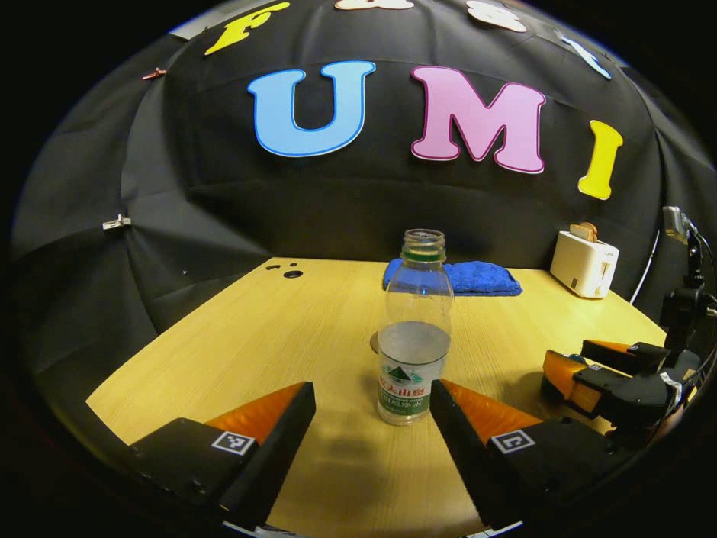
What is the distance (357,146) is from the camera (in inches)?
20.62

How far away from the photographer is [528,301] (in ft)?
1.512

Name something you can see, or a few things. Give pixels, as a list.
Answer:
- uncapped clear water bottle (415,347)

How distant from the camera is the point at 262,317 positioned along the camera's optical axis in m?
0.454

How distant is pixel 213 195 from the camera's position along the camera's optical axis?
630 millimetres

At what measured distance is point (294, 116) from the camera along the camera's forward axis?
0.488m

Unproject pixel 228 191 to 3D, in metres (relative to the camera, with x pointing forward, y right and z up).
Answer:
(0.622, -0.386, 0.259)

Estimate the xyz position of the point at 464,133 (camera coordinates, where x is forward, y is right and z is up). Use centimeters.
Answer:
(45.8, 23.9, 36.7)

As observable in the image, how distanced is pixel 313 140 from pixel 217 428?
627 mm

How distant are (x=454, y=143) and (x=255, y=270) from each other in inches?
26.37

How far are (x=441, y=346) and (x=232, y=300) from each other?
1.667 ft

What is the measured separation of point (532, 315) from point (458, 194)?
1.227ft

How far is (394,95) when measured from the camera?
17.21 inches

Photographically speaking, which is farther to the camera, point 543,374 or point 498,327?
point 498,327

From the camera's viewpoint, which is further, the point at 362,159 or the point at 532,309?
the point at 362,159

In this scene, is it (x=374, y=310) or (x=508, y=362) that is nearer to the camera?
(x=508, y=362)

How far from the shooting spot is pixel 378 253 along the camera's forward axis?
699mm

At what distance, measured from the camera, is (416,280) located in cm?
16.0
